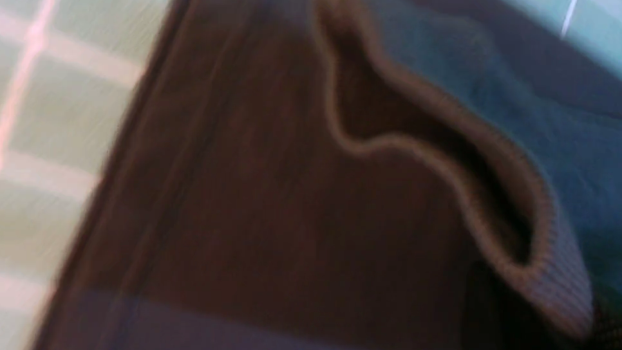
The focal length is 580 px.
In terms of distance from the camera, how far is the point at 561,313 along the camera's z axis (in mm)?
93

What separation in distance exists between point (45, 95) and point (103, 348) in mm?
80

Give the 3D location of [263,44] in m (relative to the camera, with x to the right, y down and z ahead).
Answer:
(-0.016, -0.043, 0.189)

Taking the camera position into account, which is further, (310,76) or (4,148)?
(310,76)

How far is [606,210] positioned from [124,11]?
237mm

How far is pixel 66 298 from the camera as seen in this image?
0.176 meters

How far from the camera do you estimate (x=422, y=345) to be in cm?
24.8

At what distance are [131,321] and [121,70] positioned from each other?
0.264ft

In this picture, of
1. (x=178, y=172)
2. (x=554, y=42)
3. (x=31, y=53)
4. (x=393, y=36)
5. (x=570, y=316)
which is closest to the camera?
(x=570, y=316)

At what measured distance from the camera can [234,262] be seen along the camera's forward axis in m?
0.203

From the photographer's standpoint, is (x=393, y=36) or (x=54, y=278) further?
(x=393, y=36)

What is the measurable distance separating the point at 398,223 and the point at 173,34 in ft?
0.372

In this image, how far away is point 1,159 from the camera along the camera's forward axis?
0.161m

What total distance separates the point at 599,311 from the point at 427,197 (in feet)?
0.465

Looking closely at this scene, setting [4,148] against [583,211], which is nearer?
[4,148]

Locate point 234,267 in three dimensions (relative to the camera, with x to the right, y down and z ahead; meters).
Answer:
(-0.027, 0.032, 0.204)

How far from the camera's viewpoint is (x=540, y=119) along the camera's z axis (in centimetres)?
25.9

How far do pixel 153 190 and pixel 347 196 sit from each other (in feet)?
0.241

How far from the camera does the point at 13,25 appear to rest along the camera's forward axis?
0.512ft

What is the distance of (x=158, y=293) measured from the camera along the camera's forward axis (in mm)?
193

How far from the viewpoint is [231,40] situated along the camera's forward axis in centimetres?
18.3

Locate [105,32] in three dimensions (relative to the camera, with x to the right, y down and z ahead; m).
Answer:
(-0.060, -0.041, 0.167)

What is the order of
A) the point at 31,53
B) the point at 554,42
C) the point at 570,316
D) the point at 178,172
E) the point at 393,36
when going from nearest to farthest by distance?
the point at 570,316 < the point at 31,53 < the point at 178,172 < the point at 393,36 < the point at 554,42
